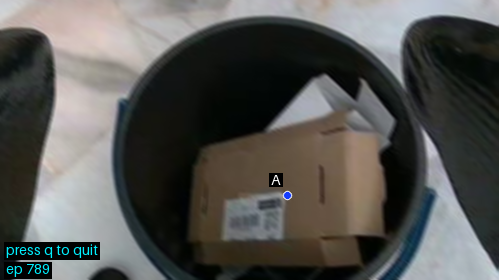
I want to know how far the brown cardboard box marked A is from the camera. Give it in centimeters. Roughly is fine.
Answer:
60
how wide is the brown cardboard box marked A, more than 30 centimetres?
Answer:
Nope.
